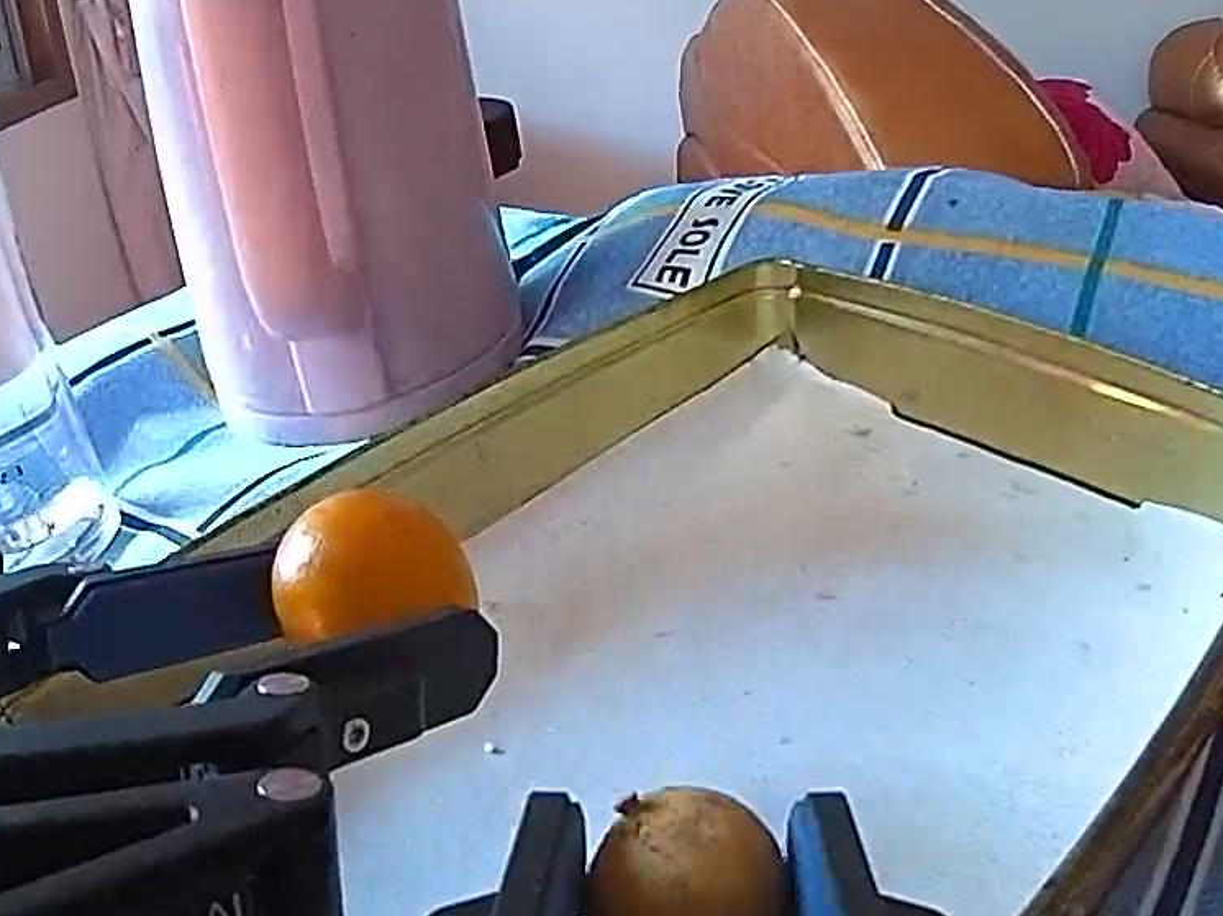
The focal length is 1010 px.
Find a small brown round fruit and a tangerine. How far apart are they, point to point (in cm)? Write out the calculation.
Small brown round fruit: pixel (687, 897), depth ≈ 10.7 cm
Tangerine: pixel (359, 556), depth ≈ 16.6 cm
Difference in the image plane ≈ 6.7 cm
Depth difference = 16.6 - 10.7 = 5.9 cm
Total distance = √(difference in the image plane² + depth difference²) = √(6.7² + 5.9²) = 8.9 cm
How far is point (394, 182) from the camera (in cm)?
33.2
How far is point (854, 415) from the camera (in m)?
0.330
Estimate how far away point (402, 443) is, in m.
0.258
